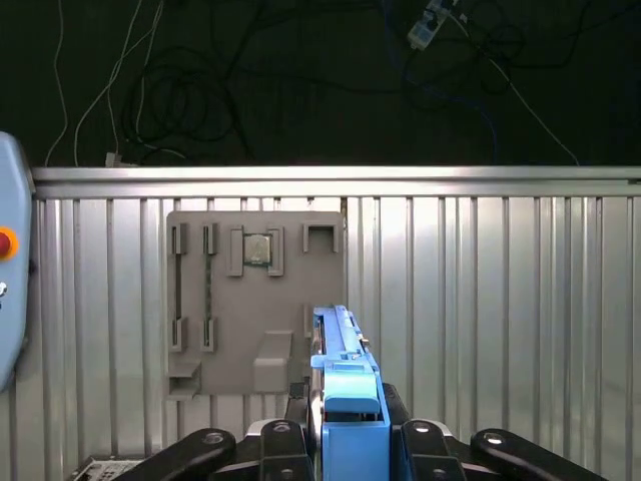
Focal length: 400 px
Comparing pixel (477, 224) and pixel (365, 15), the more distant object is pixel (365, 15).
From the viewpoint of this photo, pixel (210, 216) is 47 centimeters away.
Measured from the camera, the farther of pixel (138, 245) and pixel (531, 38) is pixel (531, 38).
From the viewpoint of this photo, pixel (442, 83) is 132 centimeters away.
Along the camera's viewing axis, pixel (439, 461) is 10 centimeters out.
